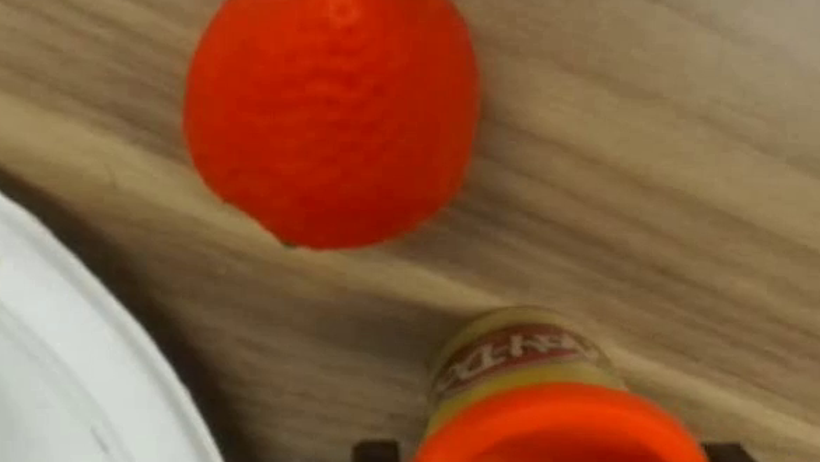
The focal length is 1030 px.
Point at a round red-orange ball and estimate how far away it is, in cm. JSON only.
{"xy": [332, 81], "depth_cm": 13.8}
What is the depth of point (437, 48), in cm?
14.3
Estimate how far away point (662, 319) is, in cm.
19.9
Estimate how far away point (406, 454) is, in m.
0.212
